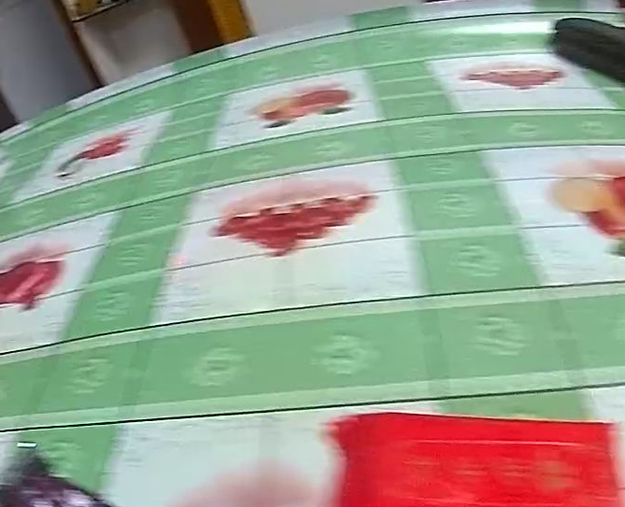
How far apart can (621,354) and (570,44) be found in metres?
0.389

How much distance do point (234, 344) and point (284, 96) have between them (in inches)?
12.62

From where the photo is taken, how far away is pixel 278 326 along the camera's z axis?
0.877 feet

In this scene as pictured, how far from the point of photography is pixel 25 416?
0.822ft

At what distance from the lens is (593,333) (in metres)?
0.230

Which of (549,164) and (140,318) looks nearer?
(140,318)

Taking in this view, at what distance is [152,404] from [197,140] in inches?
11.40

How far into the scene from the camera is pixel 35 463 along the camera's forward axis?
0.671 feet

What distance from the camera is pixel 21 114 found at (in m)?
1.674

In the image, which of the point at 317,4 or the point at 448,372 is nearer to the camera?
the point at 448,372

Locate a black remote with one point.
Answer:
[621,48]

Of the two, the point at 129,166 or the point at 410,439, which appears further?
the point at 129,166

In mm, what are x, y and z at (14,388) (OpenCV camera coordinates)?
(-158, 67, 270)

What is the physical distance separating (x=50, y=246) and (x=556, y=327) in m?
0.336

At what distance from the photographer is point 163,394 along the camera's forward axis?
0.245m

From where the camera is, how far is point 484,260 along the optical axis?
280 millimetres

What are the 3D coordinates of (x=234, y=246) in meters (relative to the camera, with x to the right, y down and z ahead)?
(-0.044, -0.004, 0.329)

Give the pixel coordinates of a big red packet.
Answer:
(481, 500)

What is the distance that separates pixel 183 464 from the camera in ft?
0.691
